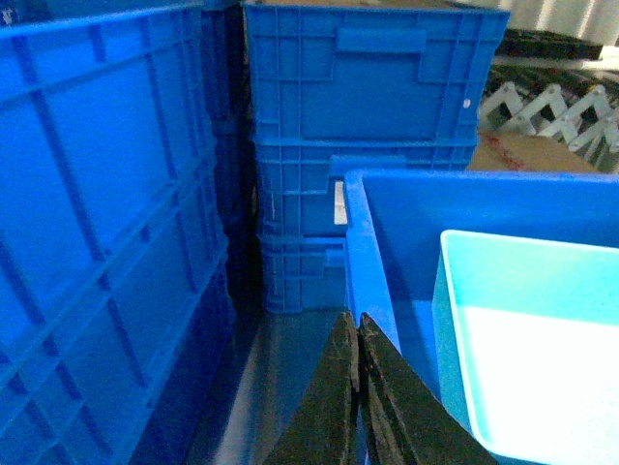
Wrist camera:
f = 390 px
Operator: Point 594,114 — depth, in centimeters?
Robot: 99.6
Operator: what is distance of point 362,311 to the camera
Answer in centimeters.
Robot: 23.5
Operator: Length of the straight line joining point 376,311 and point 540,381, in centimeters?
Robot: 25.9
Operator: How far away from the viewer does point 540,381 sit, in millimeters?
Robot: 388
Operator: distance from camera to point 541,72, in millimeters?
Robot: 1027
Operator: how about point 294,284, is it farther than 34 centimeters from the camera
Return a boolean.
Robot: true
